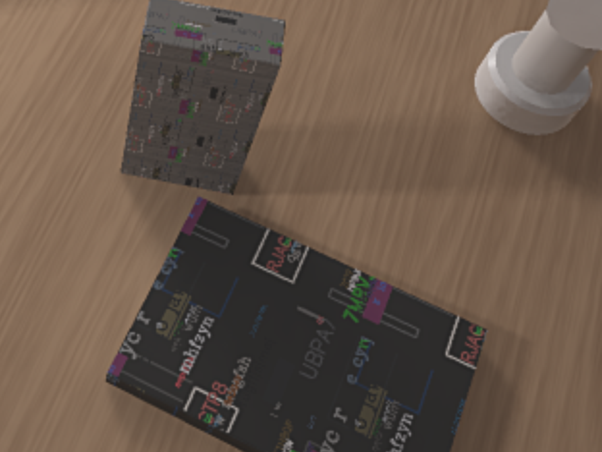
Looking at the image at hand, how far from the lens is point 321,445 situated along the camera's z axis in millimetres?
635

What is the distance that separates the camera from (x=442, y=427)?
0.66 meters

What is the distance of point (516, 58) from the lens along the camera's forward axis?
0.79 metres

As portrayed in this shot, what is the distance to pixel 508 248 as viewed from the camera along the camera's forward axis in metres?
0.76

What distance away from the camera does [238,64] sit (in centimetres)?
58.4

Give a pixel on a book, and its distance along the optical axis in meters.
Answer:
(303,364), 0.657 meters

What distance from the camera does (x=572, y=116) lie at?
2.633 ft

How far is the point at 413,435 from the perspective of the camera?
0.65 meters

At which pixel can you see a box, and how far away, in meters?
(199,93), 0.613 meters
